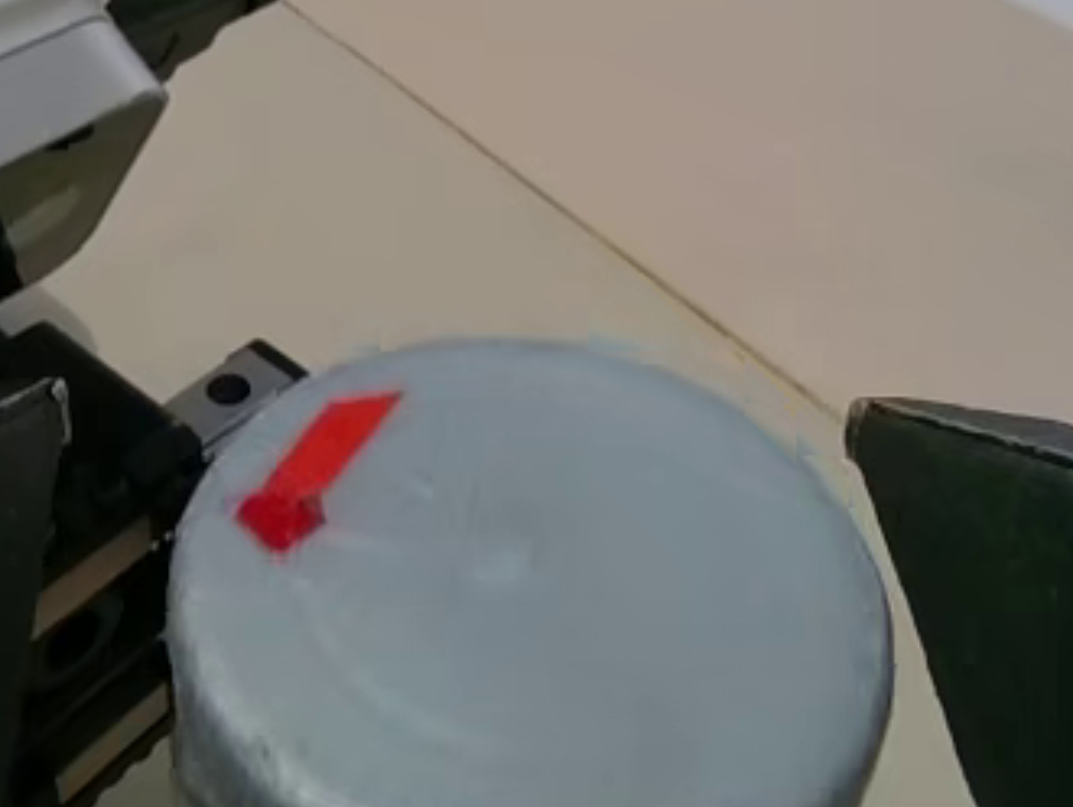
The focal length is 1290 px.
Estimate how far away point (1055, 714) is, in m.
0.074
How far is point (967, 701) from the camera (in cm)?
8.3
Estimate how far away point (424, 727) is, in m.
0.073
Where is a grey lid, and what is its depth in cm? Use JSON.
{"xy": [544, 720], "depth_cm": 7.5}
